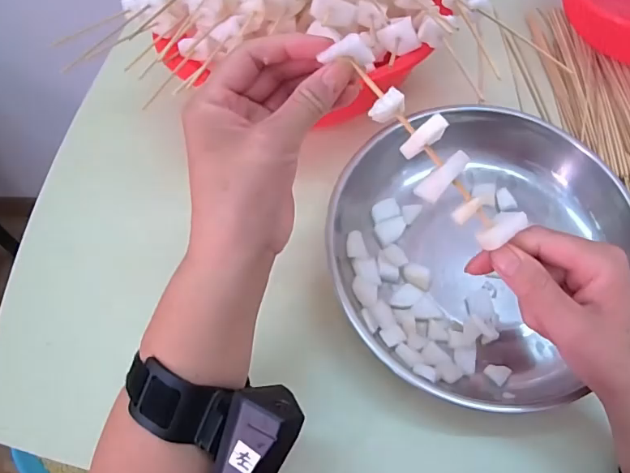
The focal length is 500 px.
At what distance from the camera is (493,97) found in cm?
46.4

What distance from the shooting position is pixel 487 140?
33.3 centimetres

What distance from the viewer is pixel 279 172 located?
0.24m

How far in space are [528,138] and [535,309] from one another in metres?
0.15

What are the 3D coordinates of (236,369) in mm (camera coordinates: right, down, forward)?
(-43, 71, 261)

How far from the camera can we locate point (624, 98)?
1.395ft

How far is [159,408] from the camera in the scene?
0.24 m

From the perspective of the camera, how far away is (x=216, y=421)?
0.24 meters

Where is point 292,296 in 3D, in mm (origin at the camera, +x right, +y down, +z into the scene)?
(-17, 45, 374)

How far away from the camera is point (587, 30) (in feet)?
1.41

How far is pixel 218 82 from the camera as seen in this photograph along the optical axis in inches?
9.47

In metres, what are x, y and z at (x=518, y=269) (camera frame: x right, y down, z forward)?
(0.103, 0.016, 0.238)

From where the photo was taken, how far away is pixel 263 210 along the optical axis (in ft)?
0.78
